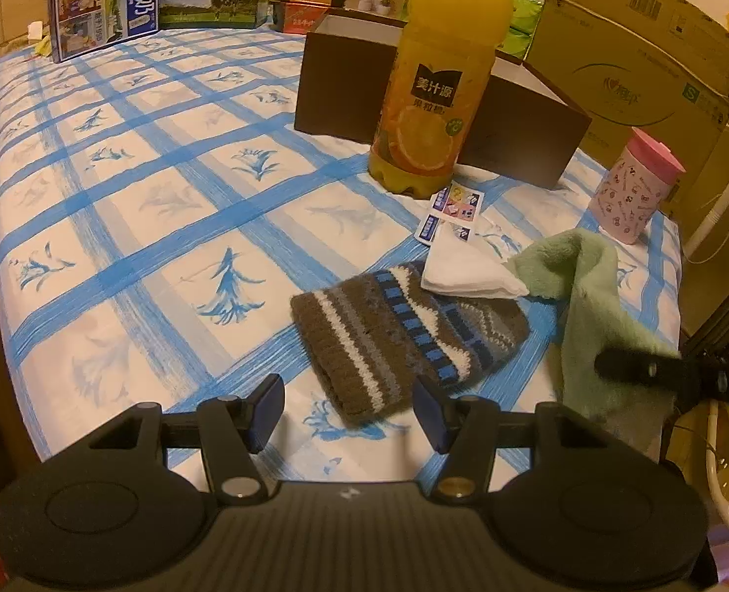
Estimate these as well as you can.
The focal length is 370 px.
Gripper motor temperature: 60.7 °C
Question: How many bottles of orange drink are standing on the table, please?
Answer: There is one bottle of orange drink.

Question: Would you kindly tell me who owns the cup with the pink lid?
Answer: Sorry, I can't tell from the photo.

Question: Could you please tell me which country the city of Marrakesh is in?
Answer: Morocco

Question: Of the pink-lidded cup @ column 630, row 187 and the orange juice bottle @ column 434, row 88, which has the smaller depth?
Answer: The orange juice bottle.

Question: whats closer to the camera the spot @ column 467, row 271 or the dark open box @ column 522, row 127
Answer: The spot @ column 467, row 271.

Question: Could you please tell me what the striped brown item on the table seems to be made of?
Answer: It seems to be made of knitted fabric.

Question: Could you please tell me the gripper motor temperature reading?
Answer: 60.7 °C

